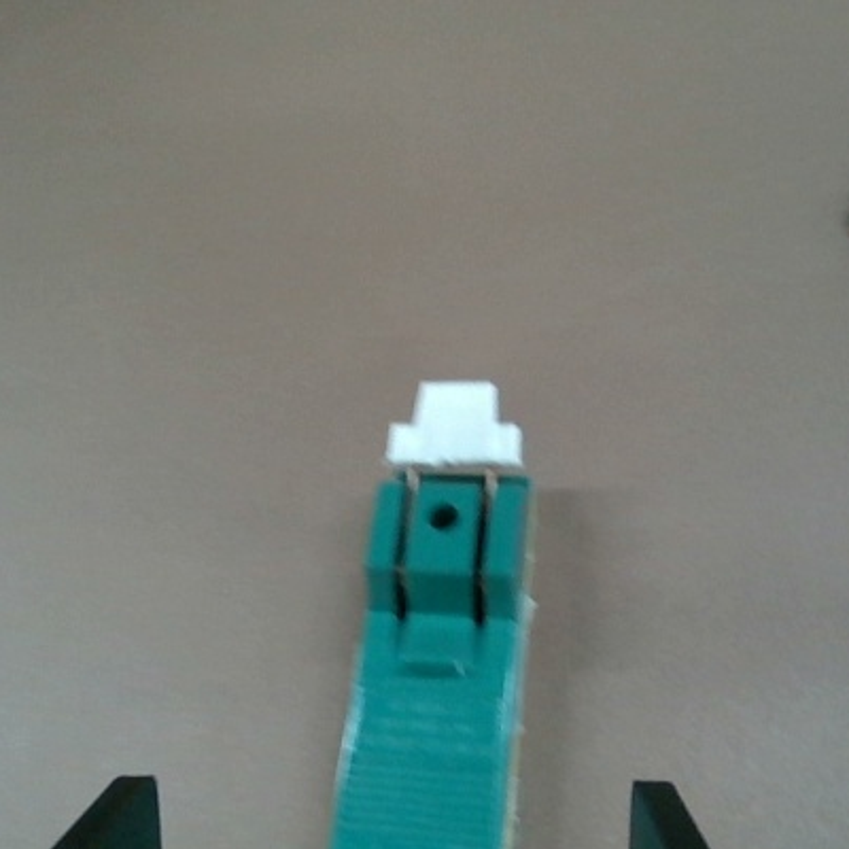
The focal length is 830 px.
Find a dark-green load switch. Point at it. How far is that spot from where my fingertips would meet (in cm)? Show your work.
Where the fingertips would meet: at (394, 829), depth ≈ 16.4 cm
Dark-green load switch: at (431, 726), depth ≈ 21.4 cm
Forward = object depth - fingertip depth = 21.4 - 16.4 = 5.0 cm
Right of the fingertips ≈ 0.7 cm
Down from the fingertips ≈ -0.8 cm
Straight-line distance = √(forward² + right² + down²) = √(5.0² + 0.7² + (-0.8)²) = 5.1 cm
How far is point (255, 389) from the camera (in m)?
0.32
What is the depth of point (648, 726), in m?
0.24
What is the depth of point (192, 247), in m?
0.36
